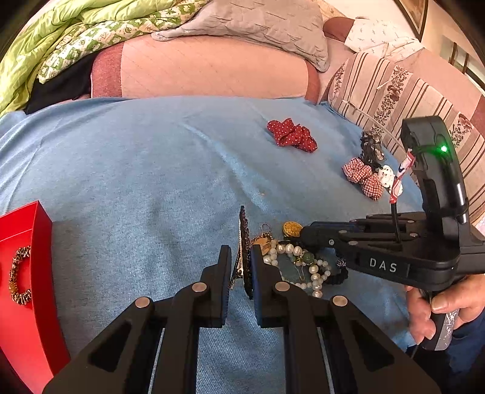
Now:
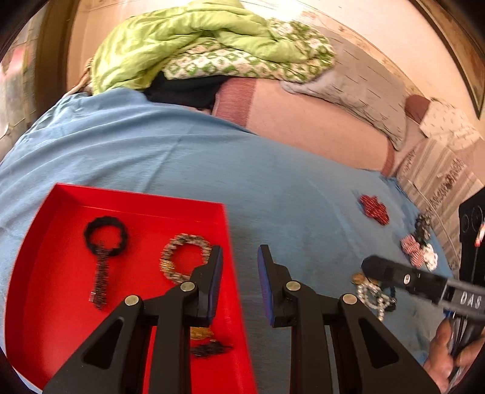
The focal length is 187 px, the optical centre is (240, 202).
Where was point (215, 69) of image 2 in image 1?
[78, 52]
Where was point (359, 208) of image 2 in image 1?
[266, 138]
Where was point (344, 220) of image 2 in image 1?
[236, 159]
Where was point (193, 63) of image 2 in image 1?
[59, 57]
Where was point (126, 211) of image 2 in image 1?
out of view
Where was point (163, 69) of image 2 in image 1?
[37, 76]
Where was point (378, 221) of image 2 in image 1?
[299, 148]
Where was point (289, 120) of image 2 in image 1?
[168, 69]
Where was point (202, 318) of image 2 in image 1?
on the gripper
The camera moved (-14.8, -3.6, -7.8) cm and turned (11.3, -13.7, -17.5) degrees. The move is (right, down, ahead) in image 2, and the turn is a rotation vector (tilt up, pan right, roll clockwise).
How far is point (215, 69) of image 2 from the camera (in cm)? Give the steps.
In image 1: (78, 52)
Lens distortion: too large to triangulate
Depth ≈ 44.7 cm
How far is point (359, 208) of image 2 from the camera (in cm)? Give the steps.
In image 1: (266, 138)
Lens distortion: too large to triangulate
Depth ≈ 39.9 cm
